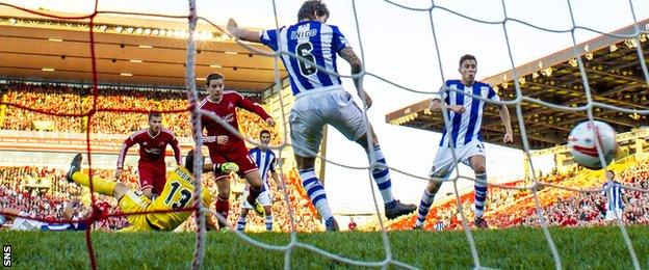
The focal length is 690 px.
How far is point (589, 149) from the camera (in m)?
3.96
